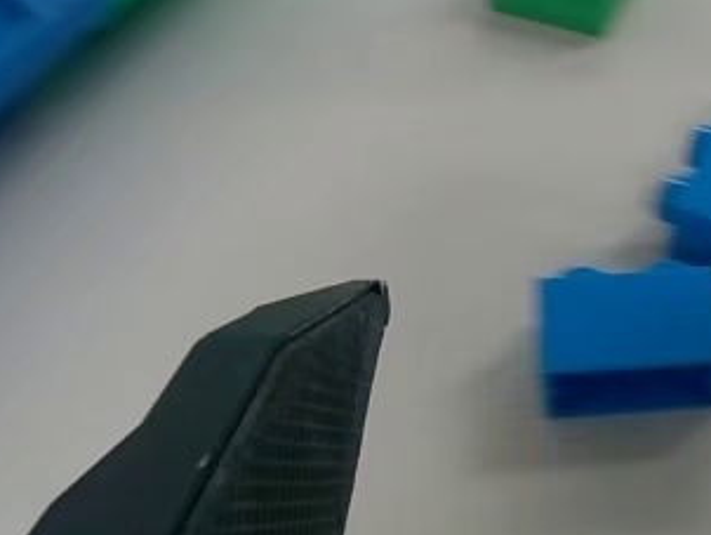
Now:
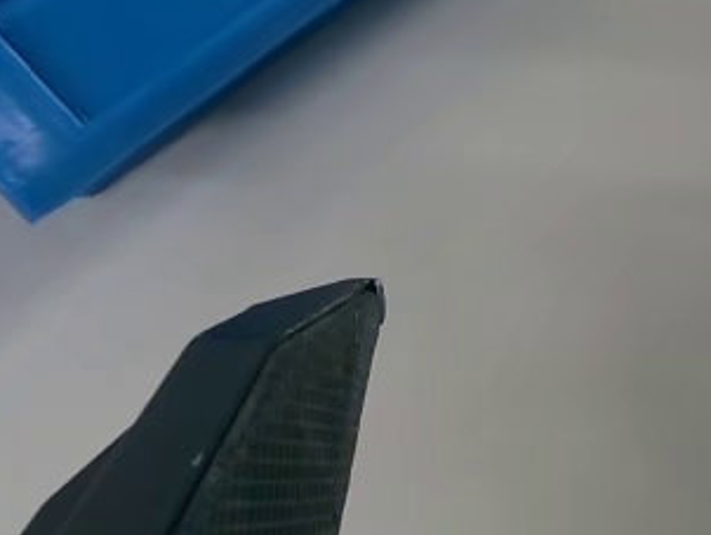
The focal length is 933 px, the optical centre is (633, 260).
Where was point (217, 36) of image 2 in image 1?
out of view
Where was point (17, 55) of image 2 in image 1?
out of view
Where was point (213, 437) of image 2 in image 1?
on the gripper
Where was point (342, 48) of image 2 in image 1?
out of view
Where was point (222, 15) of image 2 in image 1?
out of view
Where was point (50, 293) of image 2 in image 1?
out of view
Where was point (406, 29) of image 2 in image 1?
out of view
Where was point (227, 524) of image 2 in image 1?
on the gripper
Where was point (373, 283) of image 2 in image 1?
on the gripper
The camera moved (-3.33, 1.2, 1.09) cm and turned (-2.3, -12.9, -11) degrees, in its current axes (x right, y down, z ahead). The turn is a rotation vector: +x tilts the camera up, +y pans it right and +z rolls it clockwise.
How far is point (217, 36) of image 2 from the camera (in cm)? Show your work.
In image 1: out of view, so can't triangulate
Depth ≈ 15.7 cm
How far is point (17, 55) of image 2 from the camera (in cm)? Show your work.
In image 1: out of view, so can't triangulate
Depth ≈ 14.0 cm
